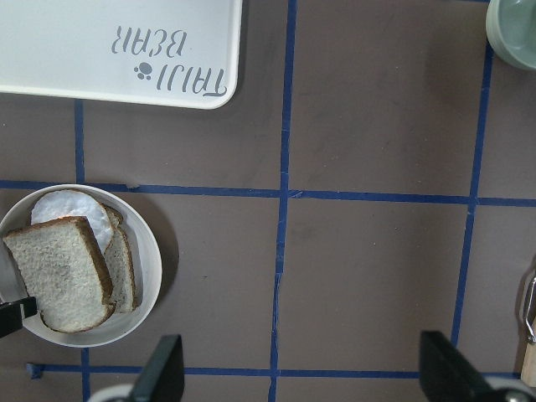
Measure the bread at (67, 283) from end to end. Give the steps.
Real size ~ 13.6 cm
Edges: (42, 222), (87, 329)
Apparent size = sqrt((87 - 42)**2 + (329 - 222)**2) = 116 px
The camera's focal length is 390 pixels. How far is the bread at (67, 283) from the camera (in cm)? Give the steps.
Depth = focal length * real size / apparent size = 390 * 13.6 / 116 = 45.7 cm
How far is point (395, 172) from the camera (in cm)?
47.7
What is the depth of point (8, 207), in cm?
47.1
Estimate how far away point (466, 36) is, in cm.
45.4
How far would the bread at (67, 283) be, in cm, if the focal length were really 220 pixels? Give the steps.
Depth = focal length * real size / apparent size = 220 * 13.6 / 116 = 25.8 cm
